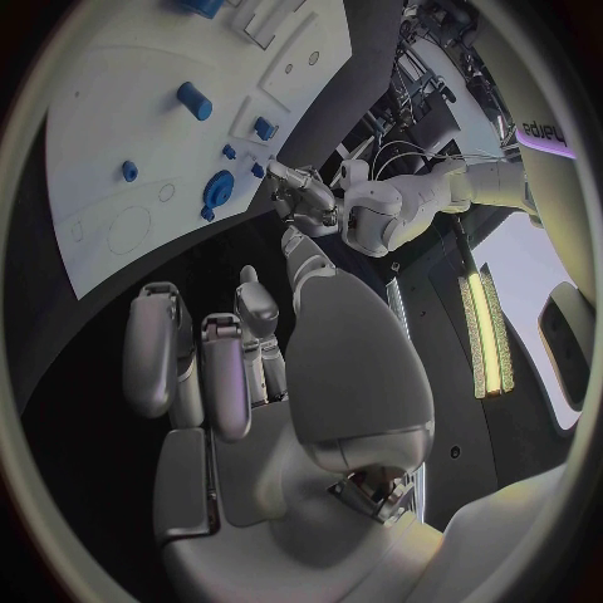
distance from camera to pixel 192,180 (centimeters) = 19
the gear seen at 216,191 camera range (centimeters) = 24
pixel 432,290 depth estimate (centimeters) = 175
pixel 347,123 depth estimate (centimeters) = 47
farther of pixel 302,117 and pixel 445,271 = pixel 445,271
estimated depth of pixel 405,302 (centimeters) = 205
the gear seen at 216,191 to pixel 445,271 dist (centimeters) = 259
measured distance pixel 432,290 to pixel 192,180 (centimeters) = 244
